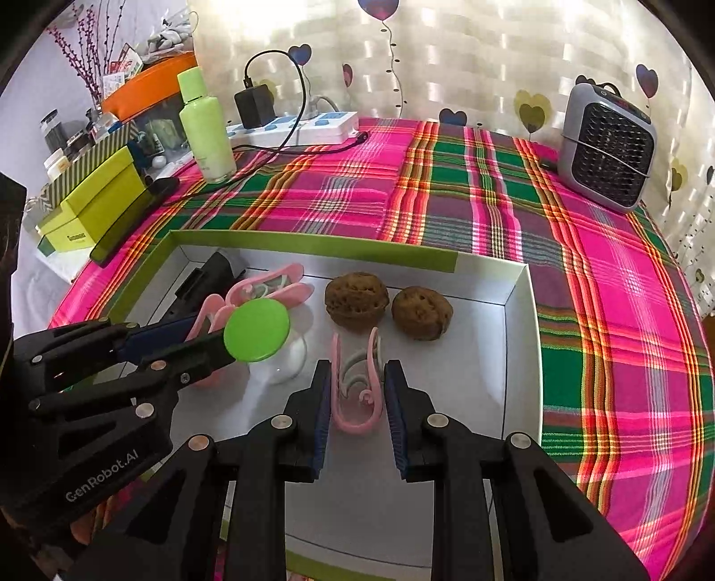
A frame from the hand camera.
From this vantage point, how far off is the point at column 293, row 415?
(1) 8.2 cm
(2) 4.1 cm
(1)
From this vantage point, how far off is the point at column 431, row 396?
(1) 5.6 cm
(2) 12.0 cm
(2)
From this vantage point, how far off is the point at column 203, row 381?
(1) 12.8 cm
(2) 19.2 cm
(1)
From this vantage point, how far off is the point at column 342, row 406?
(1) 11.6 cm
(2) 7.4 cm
(1)
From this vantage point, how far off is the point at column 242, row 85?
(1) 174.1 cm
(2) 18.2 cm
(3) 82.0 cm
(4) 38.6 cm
(4)
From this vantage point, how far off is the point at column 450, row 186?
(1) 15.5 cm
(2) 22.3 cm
(2)
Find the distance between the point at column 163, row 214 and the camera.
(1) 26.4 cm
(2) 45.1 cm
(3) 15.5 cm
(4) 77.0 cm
(1)
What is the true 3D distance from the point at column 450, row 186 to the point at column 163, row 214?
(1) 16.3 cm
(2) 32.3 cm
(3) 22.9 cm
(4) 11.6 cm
(2)
